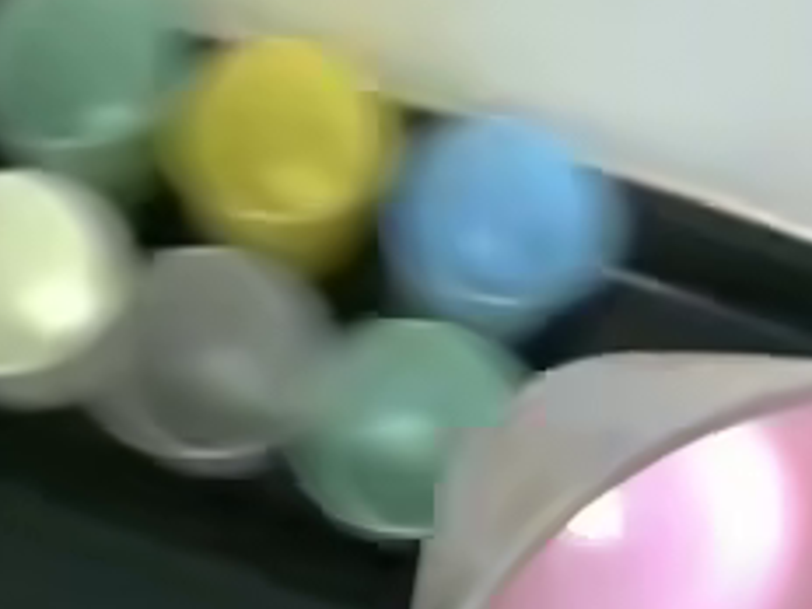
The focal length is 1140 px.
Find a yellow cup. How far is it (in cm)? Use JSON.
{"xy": [281, 145], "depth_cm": 42.8}
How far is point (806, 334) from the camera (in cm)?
47.9
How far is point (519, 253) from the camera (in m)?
0.43
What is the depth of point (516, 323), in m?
0.42
